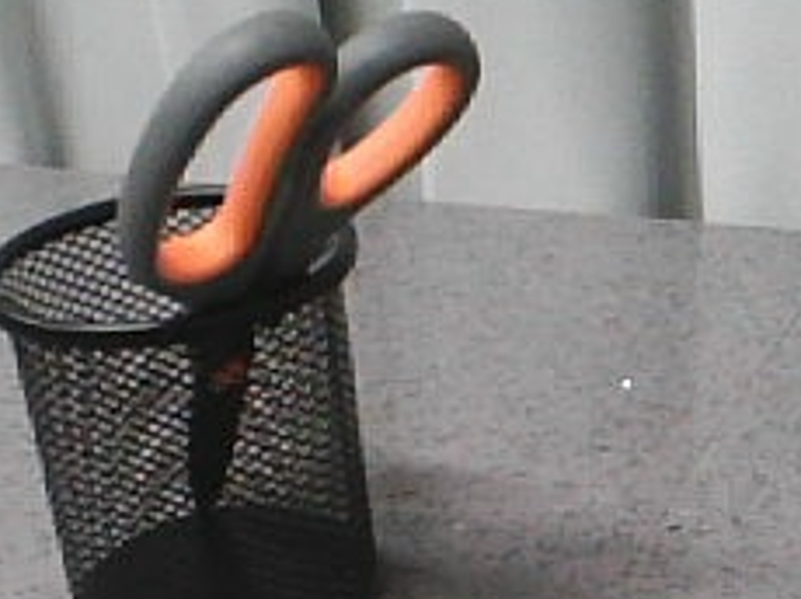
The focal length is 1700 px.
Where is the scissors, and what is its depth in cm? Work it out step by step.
Position in the image: (301, 179)
Edges: (133, 276), (403, 14)
Size in pixels = sqrt((403 - 133)**2 + (276 - 14)**2) = 376 px
Actual size ~ 7.7 cm
Distance = focal length * actual size / size in pixels = 1700 * 7.7 / 376 = 34.8 cm
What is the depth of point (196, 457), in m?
0.39
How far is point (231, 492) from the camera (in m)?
0.39
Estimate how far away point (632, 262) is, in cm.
61.6
